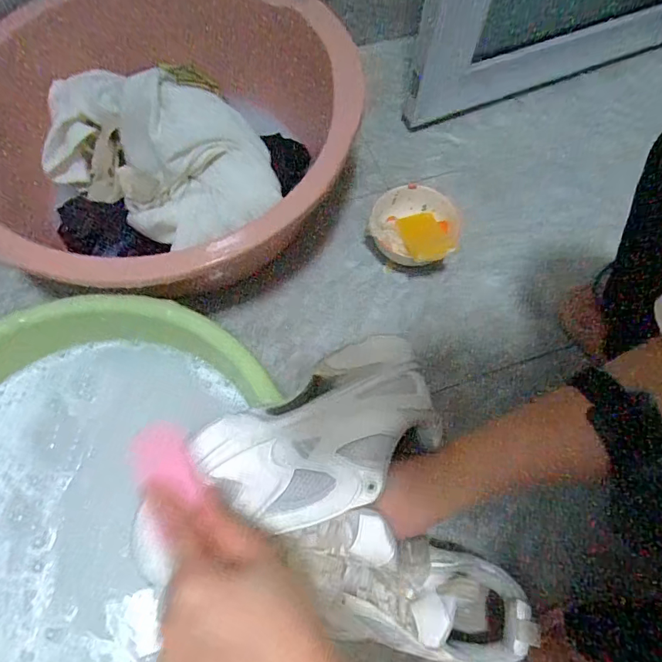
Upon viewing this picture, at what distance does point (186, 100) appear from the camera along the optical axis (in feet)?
1.647

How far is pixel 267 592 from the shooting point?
219 millimetres

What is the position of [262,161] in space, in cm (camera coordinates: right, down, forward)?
(-8.1, -20.2, 53.0)

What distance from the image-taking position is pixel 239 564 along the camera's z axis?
230mm

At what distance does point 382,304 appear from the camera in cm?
57.8

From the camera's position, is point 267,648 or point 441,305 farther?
point 441,305

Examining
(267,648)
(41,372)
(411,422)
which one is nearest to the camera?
(267,648)

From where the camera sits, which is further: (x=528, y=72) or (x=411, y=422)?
(x=528, y=72)

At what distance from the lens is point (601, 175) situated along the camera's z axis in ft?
2.363

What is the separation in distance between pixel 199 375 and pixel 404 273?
29.7 cm

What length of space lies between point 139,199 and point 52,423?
10.33 inches

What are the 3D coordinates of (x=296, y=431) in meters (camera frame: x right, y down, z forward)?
(-0.024, 0.070, 0.311)

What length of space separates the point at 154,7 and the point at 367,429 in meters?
0.533

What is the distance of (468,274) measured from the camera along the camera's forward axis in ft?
1.951

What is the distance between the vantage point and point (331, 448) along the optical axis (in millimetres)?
305

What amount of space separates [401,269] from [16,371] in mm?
453

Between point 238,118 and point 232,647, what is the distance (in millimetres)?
518

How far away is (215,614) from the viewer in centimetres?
20.8

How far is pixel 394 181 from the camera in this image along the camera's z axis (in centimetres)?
65.7

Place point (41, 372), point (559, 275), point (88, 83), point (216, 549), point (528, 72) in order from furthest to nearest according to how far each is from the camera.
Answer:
point (528, 72), point (559, 275), point (88, 83), point (41, 372), point (216, 549)

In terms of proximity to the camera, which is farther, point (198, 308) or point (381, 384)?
point (198, 308)

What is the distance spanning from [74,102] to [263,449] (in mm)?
506

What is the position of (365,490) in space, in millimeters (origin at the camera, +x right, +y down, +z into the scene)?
(23, 106, 296)
